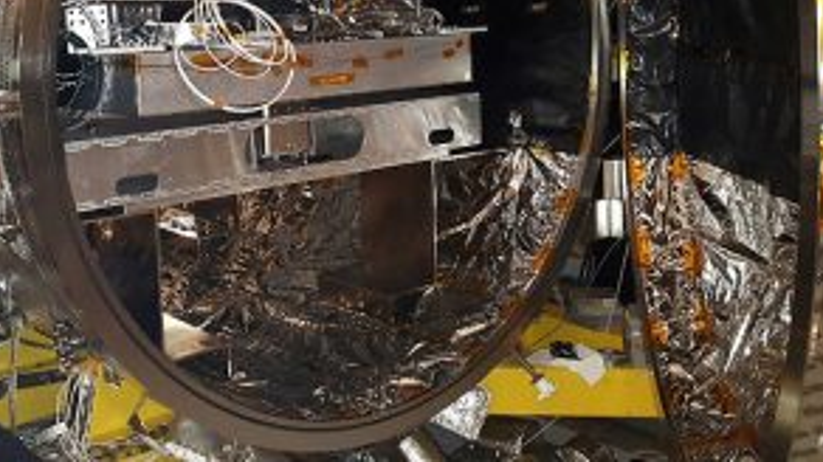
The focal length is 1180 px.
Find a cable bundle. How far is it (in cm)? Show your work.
Position in the image: (232, 49)
Opposite edges: (181, 21), (291, 80)
Size in the image = sqrt((291 - 181)^2 + (80 - 21)^2) = 125 px
Real size ≈ 38.2 cm
Distance from the camera = focal length * real size / size in the image = 1180 * 38.2 / 125 = 360.6 cm
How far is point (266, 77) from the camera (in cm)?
368.2
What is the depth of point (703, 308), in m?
3.604
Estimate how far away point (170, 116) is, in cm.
362.5
